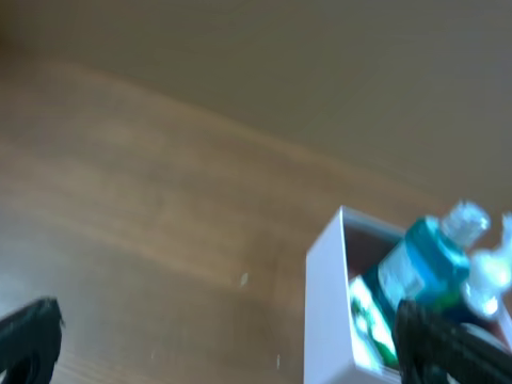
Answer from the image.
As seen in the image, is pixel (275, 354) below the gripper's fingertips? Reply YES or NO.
YES.
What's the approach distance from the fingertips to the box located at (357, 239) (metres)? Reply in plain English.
The approach-axis offset between the TCP and the box located at (357, 239) is 0.29 m.
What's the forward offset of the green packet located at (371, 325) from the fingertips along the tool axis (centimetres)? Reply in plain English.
Along the tool axis, the green packet located at (371, 325) sits beyond the tool tip by 19 cm.
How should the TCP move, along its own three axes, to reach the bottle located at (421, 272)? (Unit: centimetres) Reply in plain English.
In the end effector's frame, the offset from the fingertips to the bottle located at (421, 272) is 20 cm right, 16 cm down and 22 cm forward.
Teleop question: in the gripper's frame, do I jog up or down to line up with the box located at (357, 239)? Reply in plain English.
In gripper coordinates, the vertical direction toward the box located at (357, 239) is down.
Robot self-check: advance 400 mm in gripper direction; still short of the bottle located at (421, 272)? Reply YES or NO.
NO.
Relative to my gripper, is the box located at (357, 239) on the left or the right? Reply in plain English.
Compared with the jaws, the box located at (357, 239) is off to the right.
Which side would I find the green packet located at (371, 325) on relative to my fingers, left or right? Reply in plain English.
Compared with the jaws, the green packet located at (371, 325) is off to the right.
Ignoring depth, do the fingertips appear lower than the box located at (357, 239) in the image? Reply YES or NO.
YES.
